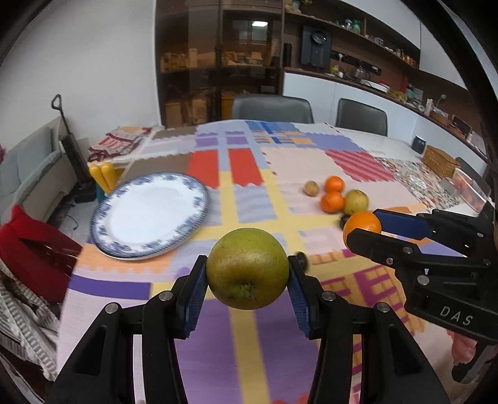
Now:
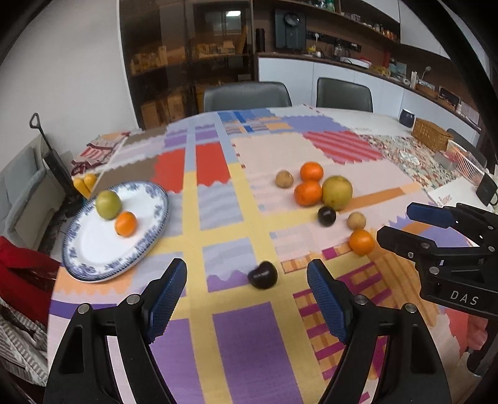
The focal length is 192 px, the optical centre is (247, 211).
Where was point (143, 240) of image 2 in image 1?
[183, 225]
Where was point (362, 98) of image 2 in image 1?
[378, 122]
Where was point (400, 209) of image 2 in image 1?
hidden
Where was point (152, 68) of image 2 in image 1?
[180, 68]
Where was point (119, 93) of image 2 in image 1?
[145, 88]
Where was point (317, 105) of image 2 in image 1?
[337, 124]
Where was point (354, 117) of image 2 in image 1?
[370, 140]
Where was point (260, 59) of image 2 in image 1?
[286, 74]
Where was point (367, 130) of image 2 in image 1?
[381, 153]
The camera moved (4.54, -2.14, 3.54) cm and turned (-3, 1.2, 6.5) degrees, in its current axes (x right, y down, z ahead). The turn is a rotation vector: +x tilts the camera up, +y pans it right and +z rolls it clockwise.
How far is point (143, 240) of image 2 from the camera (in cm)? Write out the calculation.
Match in image 1: (183, 225)
Lens distortion: too large to triangulate
Depth by eye ≈ 22.6 cm
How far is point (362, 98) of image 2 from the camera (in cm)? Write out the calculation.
Match in image 1: (378, 122)
Lens distortion: too large to triangulate
Depth by eye ≈ 78.6 cm
